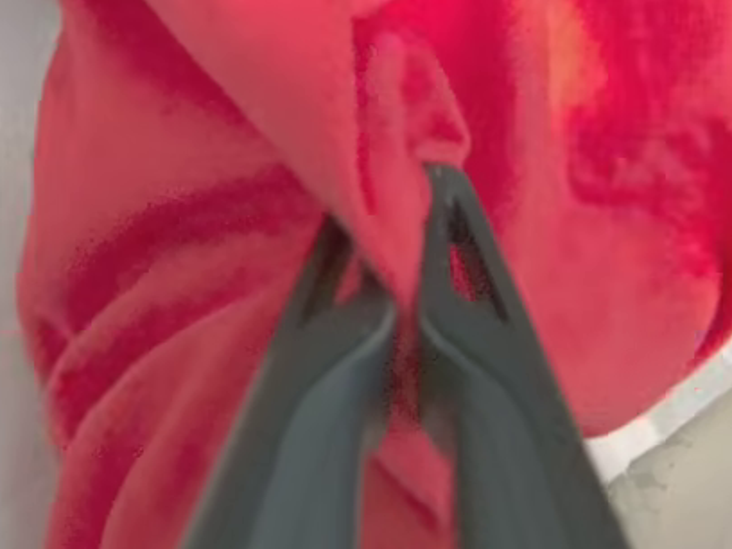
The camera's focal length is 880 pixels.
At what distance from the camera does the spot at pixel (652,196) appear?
17.6 centimeters
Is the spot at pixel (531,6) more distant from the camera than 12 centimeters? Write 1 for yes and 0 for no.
1
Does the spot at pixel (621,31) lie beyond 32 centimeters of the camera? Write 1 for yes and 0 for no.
0
